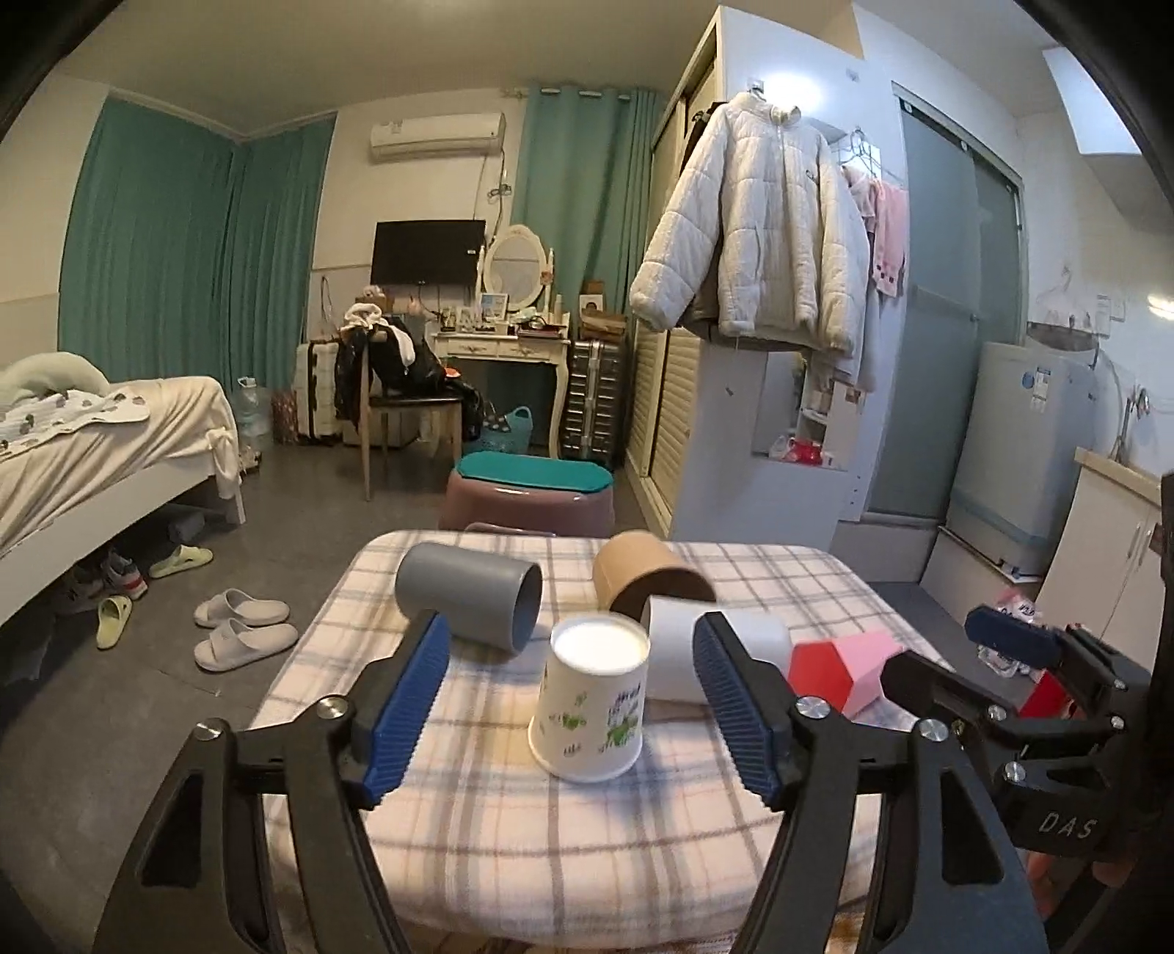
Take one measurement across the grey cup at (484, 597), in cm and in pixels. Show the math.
Actual span ≈ 12.0 cm
Edge pixels: (397, 568), (538, 615)
Span in the image = √((538 - 397)² + (615 - 568)²) = 149 px
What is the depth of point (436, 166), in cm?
226.0
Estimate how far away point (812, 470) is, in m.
1.336
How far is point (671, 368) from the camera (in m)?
1.883
